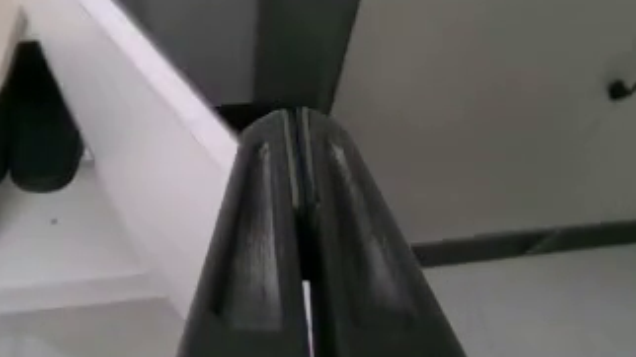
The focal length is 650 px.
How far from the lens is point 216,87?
3.521 ft

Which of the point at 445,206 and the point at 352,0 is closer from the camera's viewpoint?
the point at 352,0

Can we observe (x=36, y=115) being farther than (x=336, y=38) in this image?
Yes

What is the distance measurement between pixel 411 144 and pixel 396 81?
126 millimetres

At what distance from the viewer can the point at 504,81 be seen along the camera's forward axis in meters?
0.56

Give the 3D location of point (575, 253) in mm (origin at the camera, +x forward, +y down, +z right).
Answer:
(1218, 134, 458)

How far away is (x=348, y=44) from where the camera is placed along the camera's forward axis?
0.46 m

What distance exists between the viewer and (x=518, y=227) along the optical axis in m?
0.98

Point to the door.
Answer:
(115,111)

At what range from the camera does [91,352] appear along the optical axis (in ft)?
3.42

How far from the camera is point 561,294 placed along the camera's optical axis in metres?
1.19

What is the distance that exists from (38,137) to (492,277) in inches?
31.89

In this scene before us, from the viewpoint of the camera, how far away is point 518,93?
586 millimetres

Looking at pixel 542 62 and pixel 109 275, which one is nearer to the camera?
pixel 542 62

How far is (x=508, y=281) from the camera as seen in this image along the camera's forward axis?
3.871 ft

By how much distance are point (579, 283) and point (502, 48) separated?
808mm

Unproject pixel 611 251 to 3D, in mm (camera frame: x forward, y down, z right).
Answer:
(1231, 131, 525)

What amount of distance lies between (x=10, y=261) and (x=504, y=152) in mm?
697
